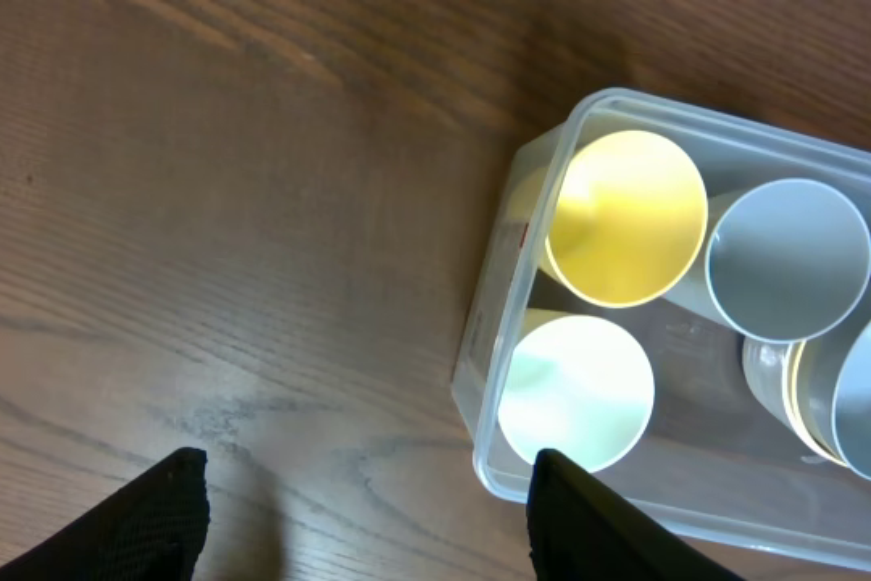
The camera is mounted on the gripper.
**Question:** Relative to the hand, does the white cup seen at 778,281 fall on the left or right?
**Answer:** right

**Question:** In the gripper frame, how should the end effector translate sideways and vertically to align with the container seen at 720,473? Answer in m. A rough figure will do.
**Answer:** 0.24 to the right, then 0.19 down

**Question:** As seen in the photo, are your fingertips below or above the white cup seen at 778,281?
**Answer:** Below

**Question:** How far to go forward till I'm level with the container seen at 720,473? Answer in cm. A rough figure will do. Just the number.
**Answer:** 19

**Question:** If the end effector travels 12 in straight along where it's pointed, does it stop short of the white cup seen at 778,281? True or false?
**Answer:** False

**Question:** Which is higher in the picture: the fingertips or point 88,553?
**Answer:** The fingertips

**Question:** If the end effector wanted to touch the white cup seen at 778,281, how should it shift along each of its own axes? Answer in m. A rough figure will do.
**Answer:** 0.22 to the right, then 0.04 down, then 0.17 forward

